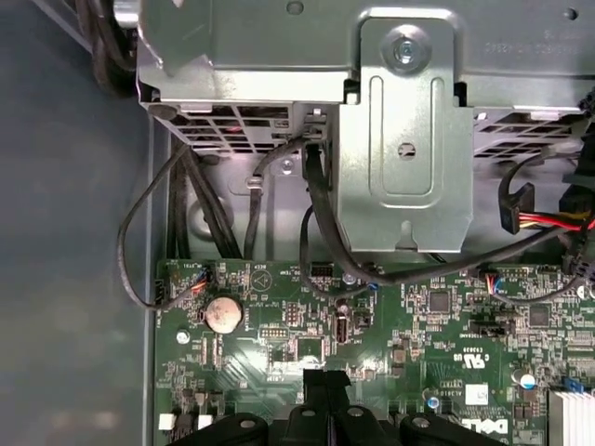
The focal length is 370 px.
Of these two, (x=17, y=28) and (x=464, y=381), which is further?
(x=464, y=381)

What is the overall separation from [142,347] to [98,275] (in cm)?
6.3

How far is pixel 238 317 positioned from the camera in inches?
8.00

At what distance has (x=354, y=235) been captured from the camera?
0.424 feet

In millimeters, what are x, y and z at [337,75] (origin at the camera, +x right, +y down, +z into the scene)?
(14, -55, 132)

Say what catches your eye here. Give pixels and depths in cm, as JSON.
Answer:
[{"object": "metal drive cage", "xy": [400, 139], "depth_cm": 13.0}]

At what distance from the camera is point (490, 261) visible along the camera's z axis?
0.20 m

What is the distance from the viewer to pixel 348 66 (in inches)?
5.19

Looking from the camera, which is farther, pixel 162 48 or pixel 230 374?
pixel 230 374

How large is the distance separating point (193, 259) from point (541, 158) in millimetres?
200

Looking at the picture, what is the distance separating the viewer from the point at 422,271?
20.3 centimetres

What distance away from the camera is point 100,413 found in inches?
6.21

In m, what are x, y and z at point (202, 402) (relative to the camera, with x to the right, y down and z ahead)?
(-0.054, 0.099, 0.206)

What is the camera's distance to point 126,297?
18.2 centimetres

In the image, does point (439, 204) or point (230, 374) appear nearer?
point (439, 204)

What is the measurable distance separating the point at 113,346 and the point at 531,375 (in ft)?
0.72

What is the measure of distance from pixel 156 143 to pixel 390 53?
138 mm

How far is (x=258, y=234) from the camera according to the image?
0.742ft
